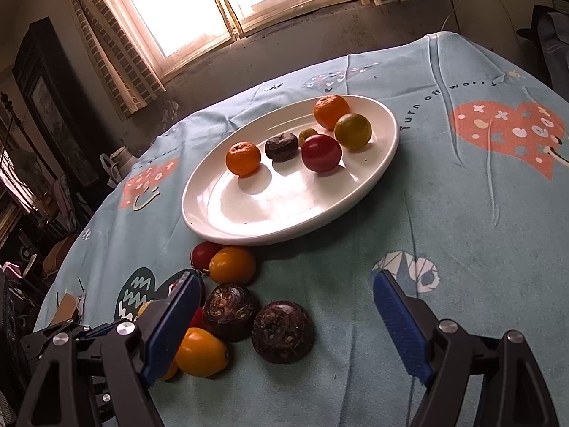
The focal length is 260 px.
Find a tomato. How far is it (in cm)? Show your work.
Location: (321, 151)
Endpoints: (301, 153), (341, 153)
Size in pixels = 341 - 301 = 40 px
Actual size ≈ 3.9 cm
Distance from the camera = focal length * actual size / size in pixels = 260 * 3.9 / 40 = 25.4 cm
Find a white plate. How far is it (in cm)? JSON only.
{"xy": [283, 201], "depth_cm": 25.6}
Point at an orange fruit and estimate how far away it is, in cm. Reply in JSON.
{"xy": [330, 108], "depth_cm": 29.8}
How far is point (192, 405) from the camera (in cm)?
14.0
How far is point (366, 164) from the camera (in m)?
0.243
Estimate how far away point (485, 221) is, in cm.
14.1
